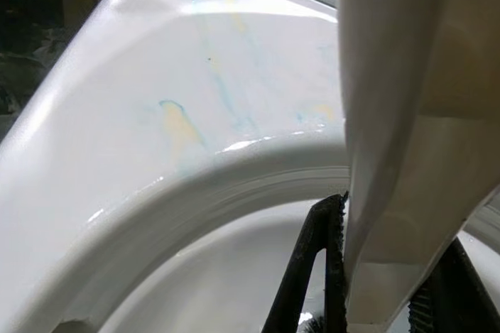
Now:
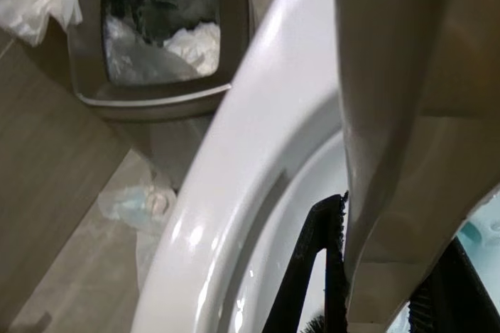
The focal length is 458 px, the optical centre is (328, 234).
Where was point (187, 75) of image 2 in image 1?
hidden
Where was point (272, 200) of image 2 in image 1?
out of view
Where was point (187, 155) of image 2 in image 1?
hidden
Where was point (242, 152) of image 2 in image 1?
out of view
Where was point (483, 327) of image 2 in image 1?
on the gripper
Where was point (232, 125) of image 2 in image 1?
out of view
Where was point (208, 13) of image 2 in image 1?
hidden
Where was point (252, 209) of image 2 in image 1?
out of view
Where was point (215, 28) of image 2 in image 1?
hidden
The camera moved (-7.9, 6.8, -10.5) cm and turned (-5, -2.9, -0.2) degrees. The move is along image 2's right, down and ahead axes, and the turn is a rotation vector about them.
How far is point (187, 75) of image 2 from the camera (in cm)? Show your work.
Same point in image 1: hidden, so can't triangulate
Estimated depth ≈ 49.7 cm
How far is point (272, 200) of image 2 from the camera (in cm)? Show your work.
Same point in image 1: out of view, so can't triangulate
Estimated depth ≈ 32.0 cm
